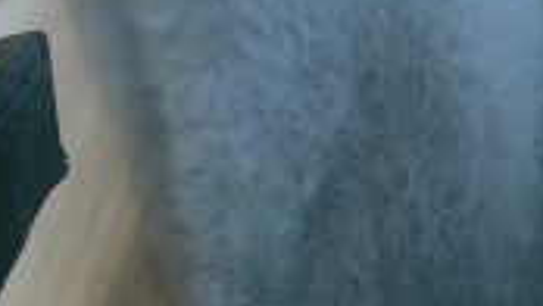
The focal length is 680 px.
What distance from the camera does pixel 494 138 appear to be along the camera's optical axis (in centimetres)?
11.7

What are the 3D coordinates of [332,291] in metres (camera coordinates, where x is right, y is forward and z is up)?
(0.010, 0.110, -0.022)

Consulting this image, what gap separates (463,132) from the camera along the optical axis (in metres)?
0.12

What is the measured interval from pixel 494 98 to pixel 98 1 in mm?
90

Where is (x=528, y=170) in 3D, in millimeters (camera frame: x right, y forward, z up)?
(44, 116, -3)

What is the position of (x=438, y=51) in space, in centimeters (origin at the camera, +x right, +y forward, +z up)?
(3.0, 12.2, 1.9)

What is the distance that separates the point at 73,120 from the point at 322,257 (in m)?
0.07

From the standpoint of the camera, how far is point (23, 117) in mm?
92

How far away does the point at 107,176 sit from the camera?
14.5 centimetres

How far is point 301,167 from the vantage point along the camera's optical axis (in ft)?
0.37

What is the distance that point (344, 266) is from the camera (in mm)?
110

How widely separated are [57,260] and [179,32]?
5.6 centimetres

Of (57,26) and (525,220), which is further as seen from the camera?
(57,26)

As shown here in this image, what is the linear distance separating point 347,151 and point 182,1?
1.51 inches

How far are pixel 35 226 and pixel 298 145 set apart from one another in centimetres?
6.0

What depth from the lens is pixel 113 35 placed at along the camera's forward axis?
152mm

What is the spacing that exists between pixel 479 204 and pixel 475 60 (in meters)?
0.03

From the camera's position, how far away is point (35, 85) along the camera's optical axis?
95 mm

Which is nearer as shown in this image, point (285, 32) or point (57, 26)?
point (285, 32)

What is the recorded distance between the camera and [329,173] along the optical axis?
113 mm
